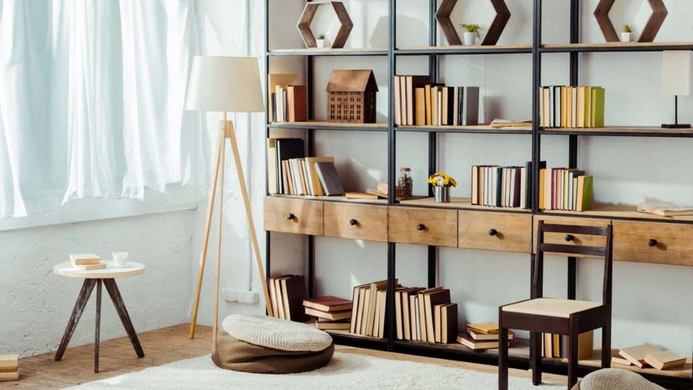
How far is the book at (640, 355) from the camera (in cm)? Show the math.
Opposite edges: (621, 356), (660, 349)
True span ≈ 20.6 cm
Span in the image = √((660 − 621)² + (356 − 349)²) = 40 px
Focal length ≈ 910 px
Distance from the camera = focal length × true span ÷ span in the image = 910 × 20.6 ÷ 40 = 468.6 cm
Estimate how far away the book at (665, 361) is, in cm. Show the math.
Opposite edges: (647, 364), (685, 357)
True span ≈ 19.2 cm
Span in the image = √((685 − 647)² + (364 − 357)²) = 39 px
Distance from the camera = focal length × true span ÷ span in the image = 910 × 19.2 ÷ 39 = 448.0 cm
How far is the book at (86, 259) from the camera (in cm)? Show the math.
Opposite edges: (69, 259), (100, 258)
True span ≈ 17.2 cm
Span in the image = √((100 − 69)² + (259 − 258)²) = 31 px
Distance from the camera = focal length × true span ÷ span in the image = 910 × 17.2 ÷ 31 = 504.9 cm
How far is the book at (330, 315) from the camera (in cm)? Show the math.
Opposite edges: (305, 313), (351, 315)
True span ≈ 28.2 cm
Span in the image = √((351 − 305)² + (315 − 313)²) = 46 px
Distance from the camera = focal length × true span ÷ span in the image = 910 × 28.2 ÷ 46 = 557.9 cm
